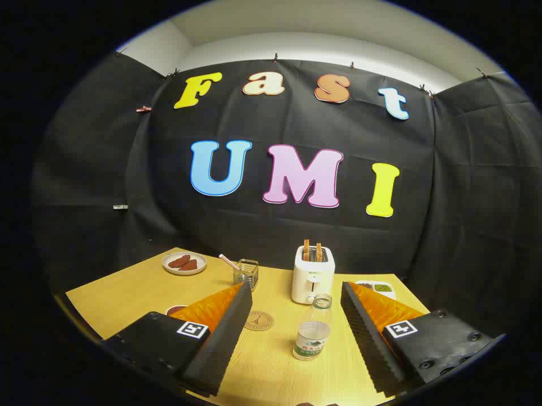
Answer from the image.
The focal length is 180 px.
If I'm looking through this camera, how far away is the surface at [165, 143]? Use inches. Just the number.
36.6
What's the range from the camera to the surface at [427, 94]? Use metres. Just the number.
0.718
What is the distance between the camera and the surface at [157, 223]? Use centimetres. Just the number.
95.1
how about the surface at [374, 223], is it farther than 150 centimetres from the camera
no
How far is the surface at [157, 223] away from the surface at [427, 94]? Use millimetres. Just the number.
2066
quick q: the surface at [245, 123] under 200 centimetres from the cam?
yes
